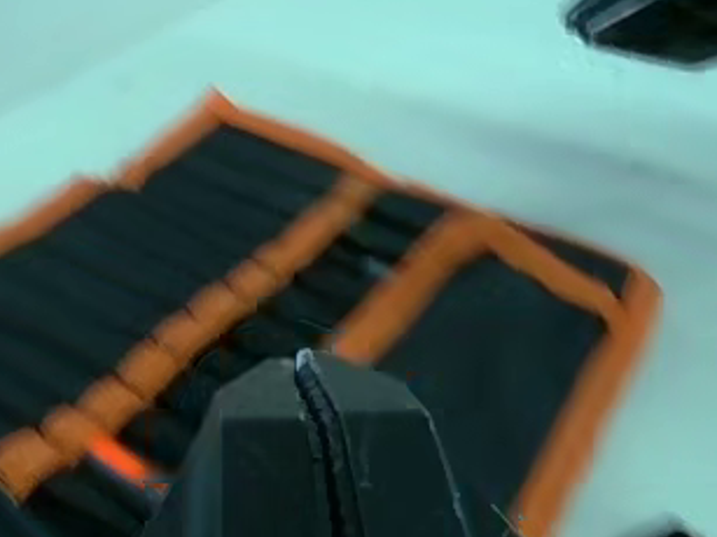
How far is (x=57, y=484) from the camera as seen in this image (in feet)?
0.584

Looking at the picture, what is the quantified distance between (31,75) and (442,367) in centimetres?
21.9

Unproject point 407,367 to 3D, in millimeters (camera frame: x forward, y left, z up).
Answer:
(239, -12, -25)

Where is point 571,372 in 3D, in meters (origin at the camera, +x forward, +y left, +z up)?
(0.249, -0.054, -0.027)

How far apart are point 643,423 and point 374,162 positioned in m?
0.137

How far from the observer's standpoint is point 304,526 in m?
0.065

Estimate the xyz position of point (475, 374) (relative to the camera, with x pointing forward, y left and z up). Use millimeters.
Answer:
(242, -29, -27)

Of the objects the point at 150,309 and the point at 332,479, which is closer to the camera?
the point at 332,479

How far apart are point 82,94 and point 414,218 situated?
0.145m

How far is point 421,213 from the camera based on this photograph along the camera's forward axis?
0.983ft

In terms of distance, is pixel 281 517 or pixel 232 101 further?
pixel 232 101

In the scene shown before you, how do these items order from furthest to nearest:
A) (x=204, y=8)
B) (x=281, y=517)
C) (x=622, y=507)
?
(x=204, y=8) → (x=622, y=507) → (x=281, y=517)

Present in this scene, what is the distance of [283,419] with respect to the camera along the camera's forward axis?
0.076 m

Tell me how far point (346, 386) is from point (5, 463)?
12.3 cm

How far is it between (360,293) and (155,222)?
0.212 ft

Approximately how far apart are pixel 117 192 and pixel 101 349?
7.4cm

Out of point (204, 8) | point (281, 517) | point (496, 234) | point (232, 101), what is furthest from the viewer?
point (204, 8)

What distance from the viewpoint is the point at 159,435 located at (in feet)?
0.666

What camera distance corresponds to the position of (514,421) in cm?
22.9

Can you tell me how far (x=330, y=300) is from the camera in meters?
0.258

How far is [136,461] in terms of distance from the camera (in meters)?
0.193

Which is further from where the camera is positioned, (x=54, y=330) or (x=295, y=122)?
(x=295, y=122)

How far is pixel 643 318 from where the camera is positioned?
27.2 centimetres
